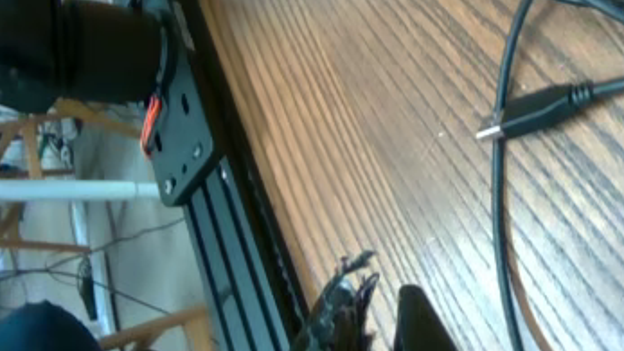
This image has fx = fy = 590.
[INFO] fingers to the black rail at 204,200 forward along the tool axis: 22.5 cm.
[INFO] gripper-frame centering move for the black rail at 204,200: Left 11.3 cm; down 13.4 cm.
